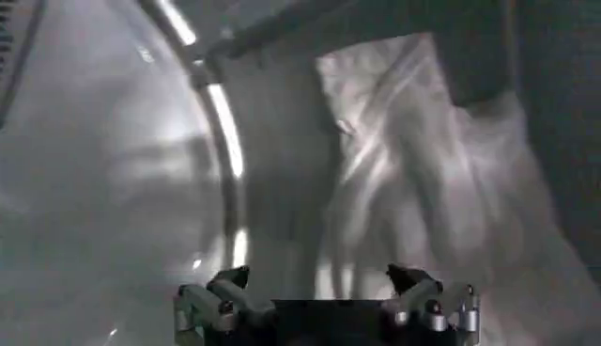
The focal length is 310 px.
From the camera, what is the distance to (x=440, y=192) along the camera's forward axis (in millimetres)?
209

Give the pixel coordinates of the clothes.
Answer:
(423, 179)

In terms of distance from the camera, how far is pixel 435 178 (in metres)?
0.209

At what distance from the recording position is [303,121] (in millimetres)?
208
